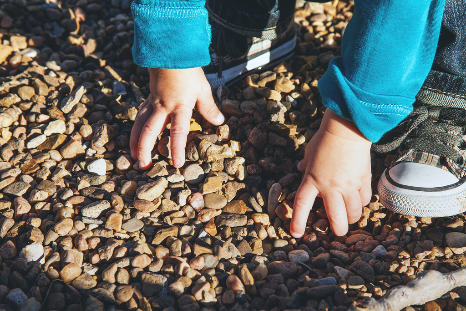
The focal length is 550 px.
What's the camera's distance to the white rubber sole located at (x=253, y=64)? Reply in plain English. The camera is separated from the white rubber sole located at (x=253, y=64) by 57.2 centimetres.
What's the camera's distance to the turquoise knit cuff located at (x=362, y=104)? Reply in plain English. The camera is separated from the turquoise knit cuff located at (x=362, y=104) by 40.9 centimetres.
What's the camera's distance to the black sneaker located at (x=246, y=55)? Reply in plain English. The camera is separated from the black sneaker located at (x=246, y=55) by 56.7 centimetres.
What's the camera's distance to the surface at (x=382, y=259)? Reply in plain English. The camera is separated from the surface at (x=382, y=259) by 42.1 centimetres.
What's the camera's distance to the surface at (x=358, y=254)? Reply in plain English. The camera is separated from the surface at (x=358, y=254) by 42.5 centimetres.
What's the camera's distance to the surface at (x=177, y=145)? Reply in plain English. The camera is separated from the surface at (x=177, y=145) by 46.9 centimetres.
